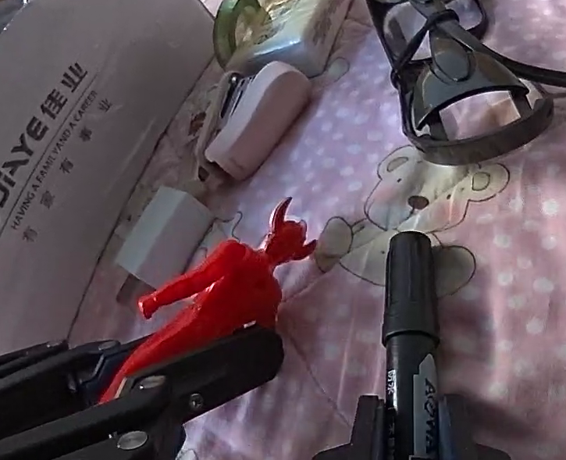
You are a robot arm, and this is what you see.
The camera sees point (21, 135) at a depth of 0.23 m.
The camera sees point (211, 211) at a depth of 0.22 m.
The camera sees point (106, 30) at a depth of 0.26 m.
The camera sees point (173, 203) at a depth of 0.21 m.
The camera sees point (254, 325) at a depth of 0.15 m.
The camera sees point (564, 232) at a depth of 0.12 m.
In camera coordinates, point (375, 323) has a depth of 0.14 m.
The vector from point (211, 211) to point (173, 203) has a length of 0.02 m.
